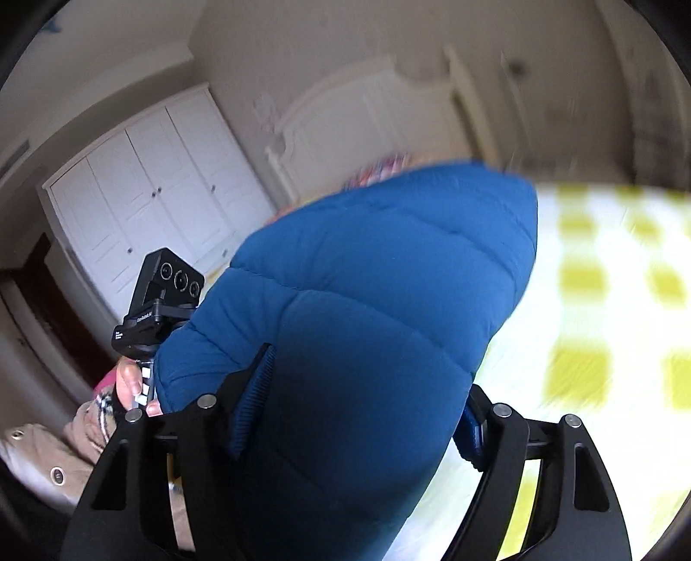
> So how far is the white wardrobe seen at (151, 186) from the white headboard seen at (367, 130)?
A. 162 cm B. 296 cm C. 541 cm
A. 162 cm
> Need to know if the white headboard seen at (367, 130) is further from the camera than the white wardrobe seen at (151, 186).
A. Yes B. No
B. No
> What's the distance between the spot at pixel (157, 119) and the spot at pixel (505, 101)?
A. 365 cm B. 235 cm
B. 235 cm
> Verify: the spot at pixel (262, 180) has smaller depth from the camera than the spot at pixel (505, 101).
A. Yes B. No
B. No
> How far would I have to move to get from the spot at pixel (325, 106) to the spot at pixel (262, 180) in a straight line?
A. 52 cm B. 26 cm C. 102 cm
C. 102 cm
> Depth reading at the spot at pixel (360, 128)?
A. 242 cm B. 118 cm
B. 118 cm
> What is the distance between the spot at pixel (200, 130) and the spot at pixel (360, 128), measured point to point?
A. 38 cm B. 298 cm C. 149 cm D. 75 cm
C. 149 cm
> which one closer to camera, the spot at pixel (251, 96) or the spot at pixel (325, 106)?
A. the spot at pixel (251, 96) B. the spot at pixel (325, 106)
B. the spot at pixel (325, 106)
